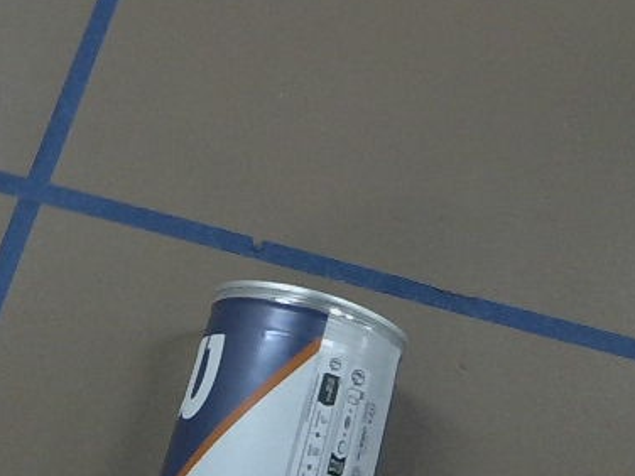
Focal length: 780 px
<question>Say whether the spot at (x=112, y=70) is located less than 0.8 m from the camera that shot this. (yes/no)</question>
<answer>Yes.</answer>
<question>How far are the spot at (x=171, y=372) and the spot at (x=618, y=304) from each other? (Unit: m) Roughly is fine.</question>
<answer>0.21</answer>
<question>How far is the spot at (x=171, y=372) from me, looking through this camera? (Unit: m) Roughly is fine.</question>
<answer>0.33</answer>
